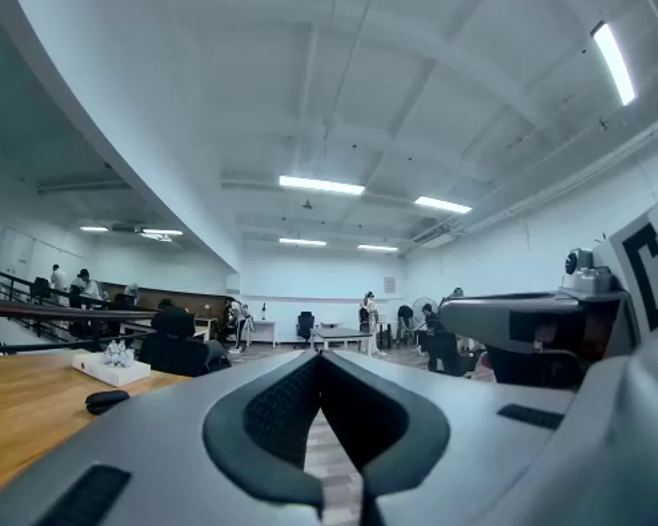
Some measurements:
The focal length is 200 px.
Which is at a greater distance from the camera, the spot at (x=381, y=184) or the spot at (x=184, y=132)?
The spot at (x=381, y=184).
Of the spot at (x=255, y=136) and the spot at (x=288, y=109), which lies nearer to the camera?
The spot at (x=288, y=109).
How far is the spot at (x=273, y=257) from me, looking through this camera? No need to be exact. Don't use digits.
Nineteen feet.
Calculate the distance from the spot at (x=366, y=232) to the spot at (x=273, y=257). No need to be exact. Don't use digits.
Nine feet.
